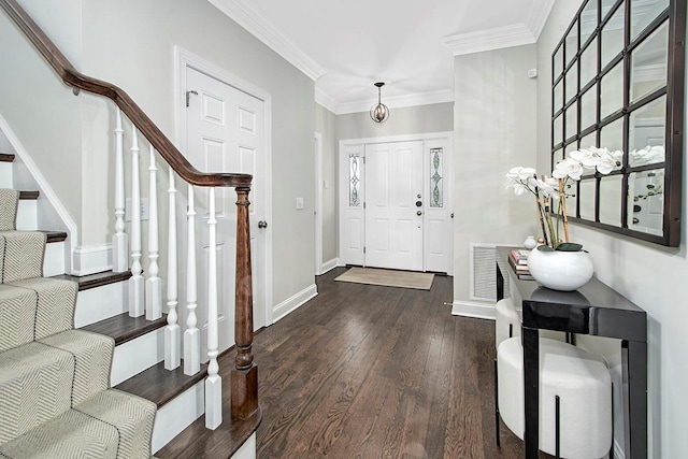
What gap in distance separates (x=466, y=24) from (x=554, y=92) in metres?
1.07

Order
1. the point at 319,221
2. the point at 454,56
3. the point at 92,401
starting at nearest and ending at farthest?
the point at 92,401
the point at 454,56
the point at 319,221

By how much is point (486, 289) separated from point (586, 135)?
1927mm

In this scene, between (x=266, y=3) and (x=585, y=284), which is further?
(x=266, y=3)

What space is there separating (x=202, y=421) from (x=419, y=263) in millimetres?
4353

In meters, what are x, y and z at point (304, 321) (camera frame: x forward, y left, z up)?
(3.32, 0.38, -0.89)

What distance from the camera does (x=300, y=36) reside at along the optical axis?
3229 mm

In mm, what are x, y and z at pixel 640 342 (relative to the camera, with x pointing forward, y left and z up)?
(1173, -1007, -384)

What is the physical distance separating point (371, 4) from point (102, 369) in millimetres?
2959

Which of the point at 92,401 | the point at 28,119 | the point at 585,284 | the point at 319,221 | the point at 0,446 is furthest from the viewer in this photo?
the point at 319,221

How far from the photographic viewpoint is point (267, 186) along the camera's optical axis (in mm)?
3178

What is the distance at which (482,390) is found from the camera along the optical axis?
7.00 ft

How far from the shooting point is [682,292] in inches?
41.8

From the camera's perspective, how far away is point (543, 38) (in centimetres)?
291

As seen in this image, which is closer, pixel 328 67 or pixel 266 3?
pixel 266 3

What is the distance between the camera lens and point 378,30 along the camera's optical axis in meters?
3.16

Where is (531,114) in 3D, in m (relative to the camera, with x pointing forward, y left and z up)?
(3.18, -1.73, 1.06)

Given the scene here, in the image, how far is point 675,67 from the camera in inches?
41.9

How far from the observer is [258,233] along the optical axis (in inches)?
123

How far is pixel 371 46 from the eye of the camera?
3.49m

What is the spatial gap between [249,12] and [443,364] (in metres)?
3.09

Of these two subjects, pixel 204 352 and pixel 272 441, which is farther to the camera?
pixel 204 352

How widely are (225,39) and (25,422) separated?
2558 mm
